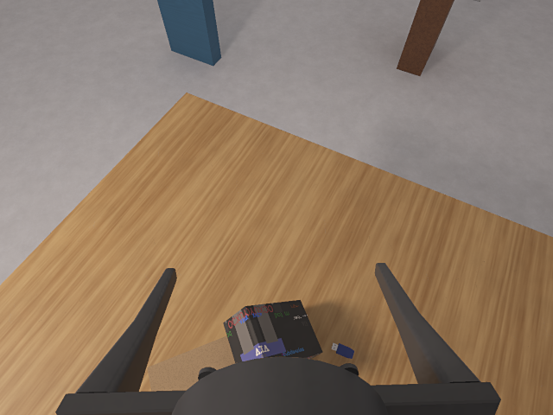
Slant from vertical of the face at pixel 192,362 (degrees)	90
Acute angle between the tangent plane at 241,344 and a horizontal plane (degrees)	48
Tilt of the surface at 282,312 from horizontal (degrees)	42
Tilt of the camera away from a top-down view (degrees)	31
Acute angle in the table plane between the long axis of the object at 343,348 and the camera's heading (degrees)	68
